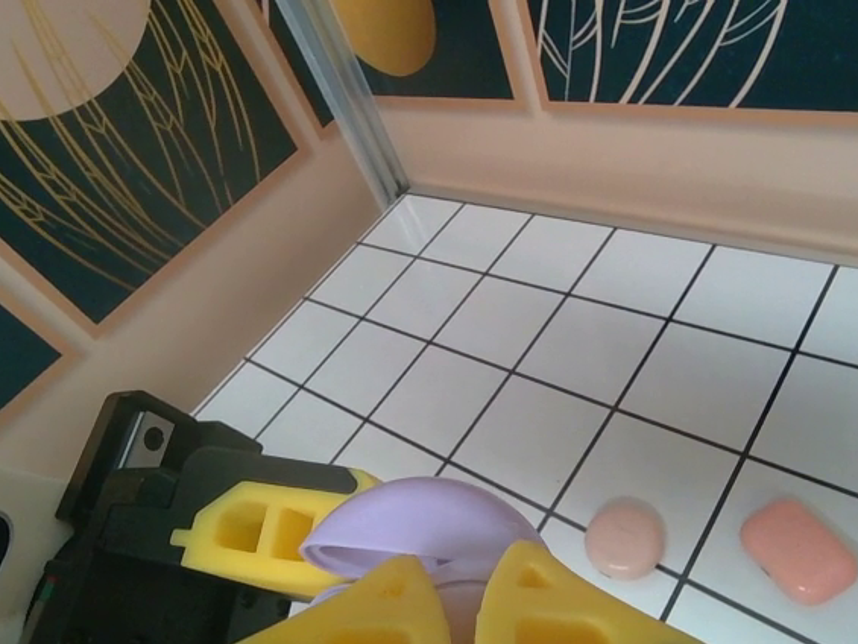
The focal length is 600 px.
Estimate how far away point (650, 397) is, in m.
0.469
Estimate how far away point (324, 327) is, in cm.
66.5
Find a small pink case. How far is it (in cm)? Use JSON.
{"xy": [811, 565], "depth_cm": 34.1}
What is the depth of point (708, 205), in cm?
56.6
